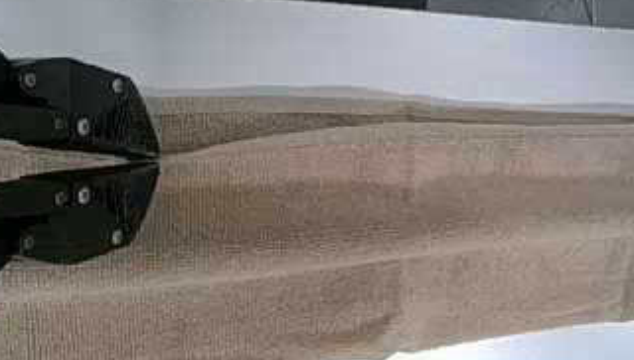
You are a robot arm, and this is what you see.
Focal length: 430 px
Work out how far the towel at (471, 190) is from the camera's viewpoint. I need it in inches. Depth: 10.5 in.
